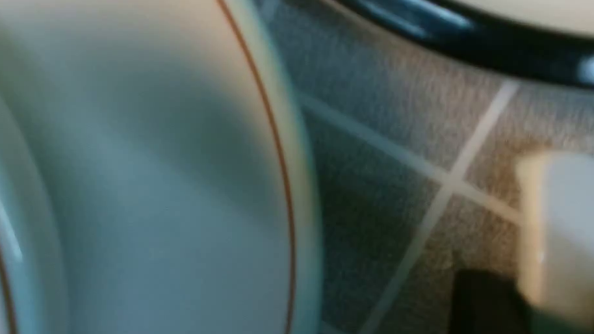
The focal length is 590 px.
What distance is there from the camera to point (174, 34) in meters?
0.099

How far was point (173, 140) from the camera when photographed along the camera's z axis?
0.341 ft

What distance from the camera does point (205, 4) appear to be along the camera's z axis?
0.096 metres

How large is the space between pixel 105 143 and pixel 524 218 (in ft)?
0.259

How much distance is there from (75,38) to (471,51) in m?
0.066

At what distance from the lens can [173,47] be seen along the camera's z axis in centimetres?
10.0

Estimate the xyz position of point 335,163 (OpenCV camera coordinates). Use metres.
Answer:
(0.008, -0.001, 0.117)

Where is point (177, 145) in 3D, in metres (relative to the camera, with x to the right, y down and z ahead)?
(-0.021, -0.004, 0.104)

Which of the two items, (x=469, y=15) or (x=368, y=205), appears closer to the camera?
(x=469, y=15)

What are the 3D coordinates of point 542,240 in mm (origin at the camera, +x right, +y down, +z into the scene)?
(46, 14, 109)

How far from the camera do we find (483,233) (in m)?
0.116

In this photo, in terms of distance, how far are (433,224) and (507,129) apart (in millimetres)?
24

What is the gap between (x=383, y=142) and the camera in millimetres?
115

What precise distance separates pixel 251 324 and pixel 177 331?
0.015 metres

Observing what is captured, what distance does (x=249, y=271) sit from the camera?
10.5 cm

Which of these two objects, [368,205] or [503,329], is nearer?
[503,329]

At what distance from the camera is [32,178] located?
107mm

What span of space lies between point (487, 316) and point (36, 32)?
0.091m

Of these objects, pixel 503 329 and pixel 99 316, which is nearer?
pixel 503 329

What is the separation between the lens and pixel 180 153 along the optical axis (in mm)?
104
